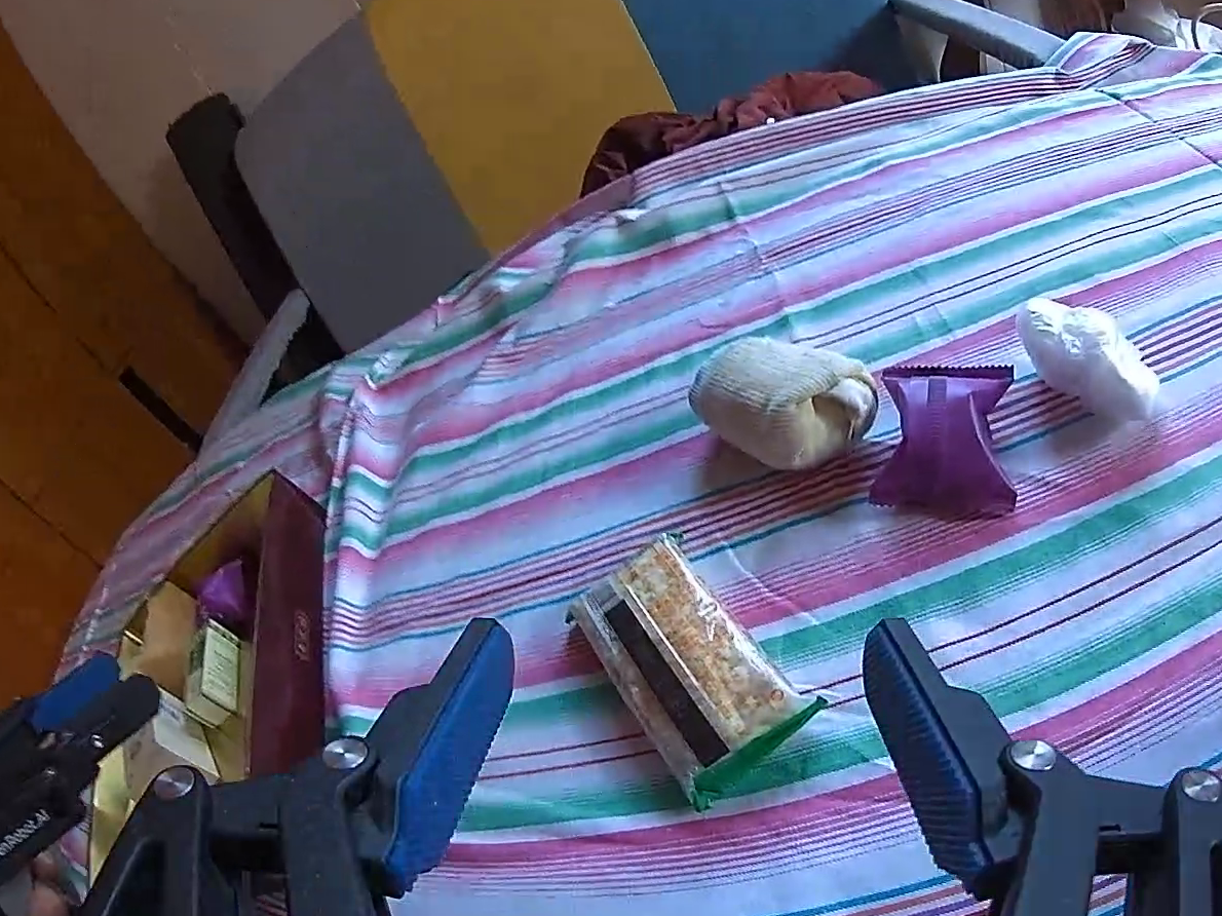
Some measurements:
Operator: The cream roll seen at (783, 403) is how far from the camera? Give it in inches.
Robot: The depth is 9.6 in.
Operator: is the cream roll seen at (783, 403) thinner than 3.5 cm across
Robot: no
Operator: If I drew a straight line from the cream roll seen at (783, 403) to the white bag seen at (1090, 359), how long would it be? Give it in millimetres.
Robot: That's roughly 124 mm.
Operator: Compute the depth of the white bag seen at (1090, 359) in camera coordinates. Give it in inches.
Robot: The camera is 8.0 in from the white bag seen at (1090, 359).
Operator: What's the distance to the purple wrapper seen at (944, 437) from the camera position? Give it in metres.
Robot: I'd estimate 0.220 m.
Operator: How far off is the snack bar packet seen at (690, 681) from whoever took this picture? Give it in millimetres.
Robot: The camera is 208 mm from the snack bar packet seen at (690, 681).
